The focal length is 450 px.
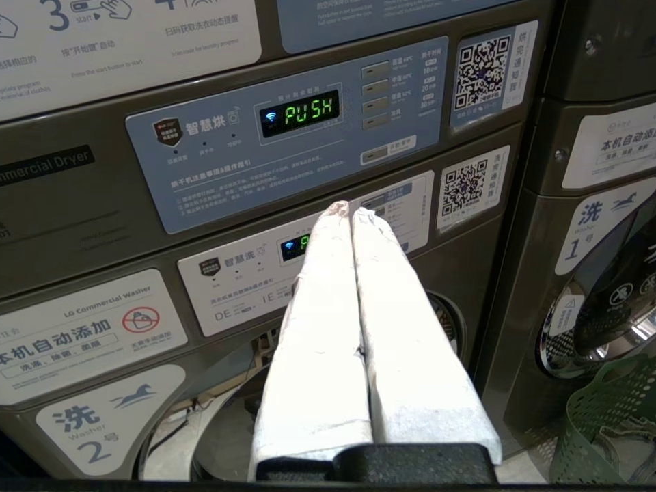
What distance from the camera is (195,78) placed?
1.034 ft

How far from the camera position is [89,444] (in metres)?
0.480

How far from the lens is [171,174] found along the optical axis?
343mm

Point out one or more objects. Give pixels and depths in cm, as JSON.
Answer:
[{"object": "grey garment", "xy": [630, 441], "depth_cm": 116.1}]

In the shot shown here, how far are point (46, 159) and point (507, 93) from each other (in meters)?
0.439

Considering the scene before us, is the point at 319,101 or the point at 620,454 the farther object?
the point at 620,454

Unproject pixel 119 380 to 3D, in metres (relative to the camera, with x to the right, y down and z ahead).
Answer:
(-0.213, 0.137, 0.443)

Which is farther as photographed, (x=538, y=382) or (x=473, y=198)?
(x=538, y=382)

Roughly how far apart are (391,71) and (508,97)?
170 mm

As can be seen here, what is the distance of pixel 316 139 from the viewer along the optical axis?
388mm

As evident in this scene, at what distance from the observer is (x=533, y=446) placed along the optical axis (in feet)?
3.760

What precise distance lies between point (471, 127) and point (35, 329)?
1.515 ft

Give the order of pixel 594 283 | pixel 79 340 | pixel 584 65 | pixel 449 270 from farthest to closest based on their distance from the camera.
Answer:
pixel 594 283 → pixel 449 270 → pixel 584 65 → pixel 79 340

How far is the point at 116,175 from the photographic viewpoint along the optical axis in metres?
0.325

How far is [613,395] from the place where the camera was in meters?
1.119

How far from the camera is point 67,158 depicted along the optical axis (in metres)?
0.303

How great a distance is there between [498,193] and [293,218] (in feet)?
0.966

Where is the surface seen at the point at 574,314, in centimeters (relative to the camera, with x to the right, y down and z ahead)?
(44.0, 12.3, 81.9)
